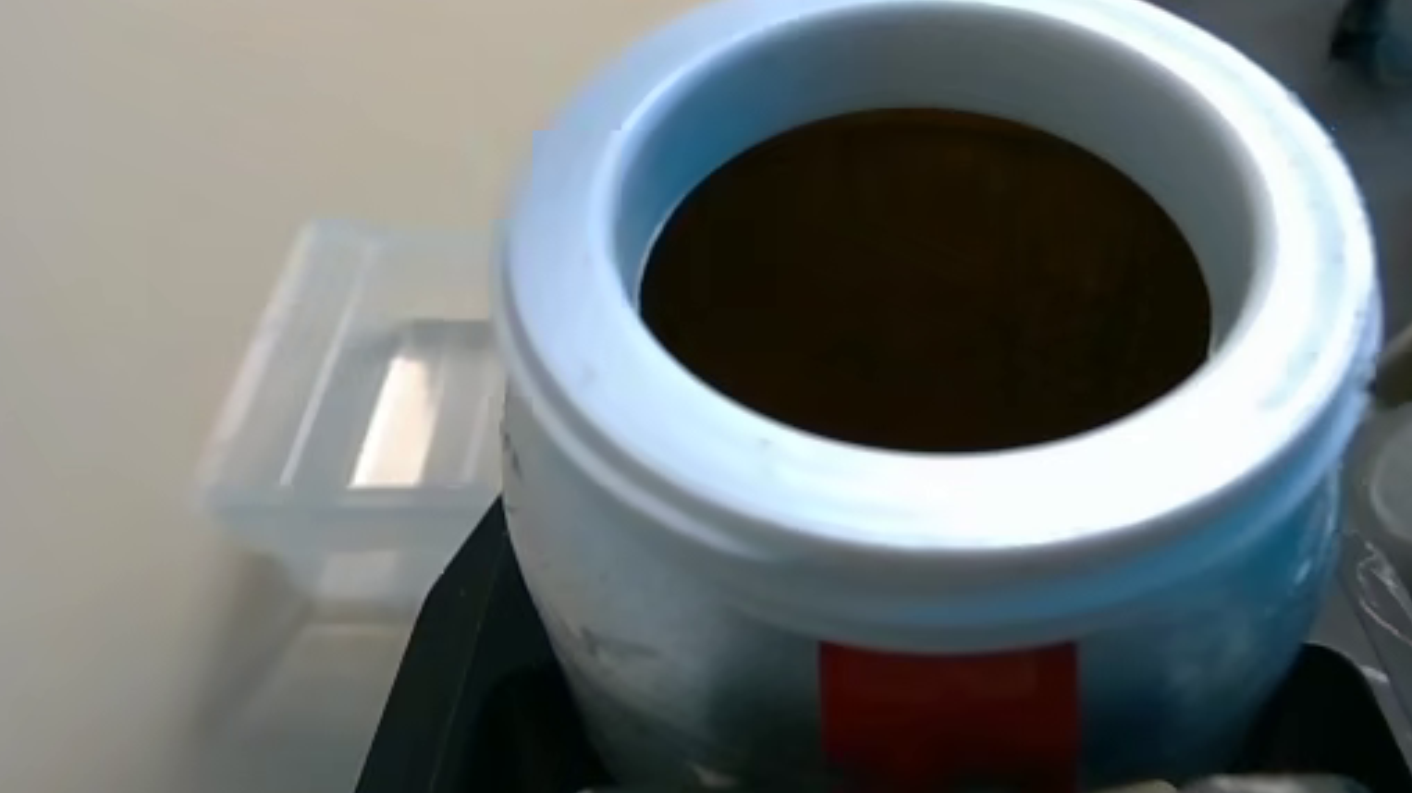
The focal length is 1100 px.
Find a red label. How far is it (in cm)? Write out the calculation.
Location: (919, 727)
Opposite edges: (825, 722), (1077, 722)
Apparent size = 1077 − 825 = 252 px
True size ≈ 1.5 cm
Depth = focal length × true size / apparent size = 1100 × 1.5 / 252 = 6.5 cm
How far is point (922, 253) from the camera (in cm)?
9.2
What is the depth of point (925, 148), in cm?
8.7
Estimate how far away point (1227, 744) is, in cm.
7.6
